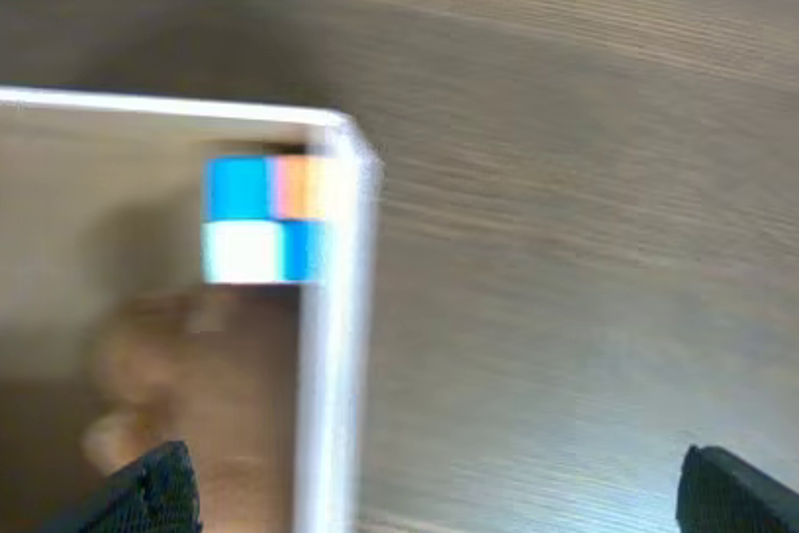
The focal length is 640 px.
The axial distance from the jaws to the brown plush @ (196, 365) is 12.3 cm.
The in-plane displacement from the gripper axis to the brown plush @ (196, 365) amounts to 9.3 cm to the left and 6.8 cm down.
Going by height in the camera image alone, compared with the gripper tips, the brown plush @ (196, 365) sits higher.
